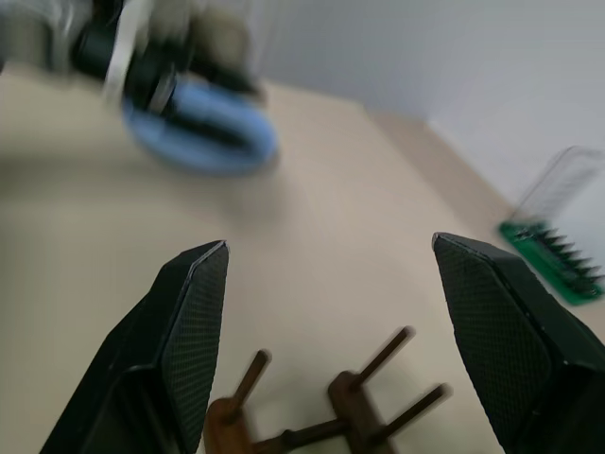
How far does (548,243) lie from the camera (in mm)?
578

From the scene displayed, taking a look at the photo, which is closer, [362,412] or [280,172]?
[362,412]

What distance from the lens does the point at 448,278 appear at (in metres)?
0.095

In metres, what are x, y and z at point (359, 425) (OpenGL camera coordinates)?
(0.043, -0.137, -0.255)

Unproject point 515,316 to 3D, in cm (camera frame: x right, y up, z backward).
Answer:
(3.9, -1.6, -6.6)

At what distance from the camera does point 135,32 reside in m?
0.270

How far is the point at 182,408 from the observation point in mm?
66

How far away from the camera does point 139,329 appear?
6.2 cm

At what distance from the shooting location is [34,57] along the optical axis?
0.855ft

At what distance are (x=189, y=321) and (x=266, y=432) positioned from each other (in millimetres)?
212

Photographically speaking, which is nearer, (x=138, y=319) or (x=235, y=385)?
(x=138, y=319)

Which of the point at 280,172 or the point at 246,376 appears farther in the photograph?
the point at 280,172

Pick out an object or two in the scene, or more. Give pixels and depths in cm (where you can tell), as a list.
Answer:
- free pegs (383, 357): 25.2 cm
- blue plate (194, 154)

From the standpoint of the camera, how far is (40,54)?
0.260 meters

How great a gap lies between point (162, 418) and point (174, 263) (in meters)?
0.030

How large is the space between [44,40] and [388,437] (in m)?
0.358

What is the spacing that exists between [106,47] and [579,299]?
2.083 feet

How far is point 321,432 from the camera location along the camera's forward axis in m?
0.249
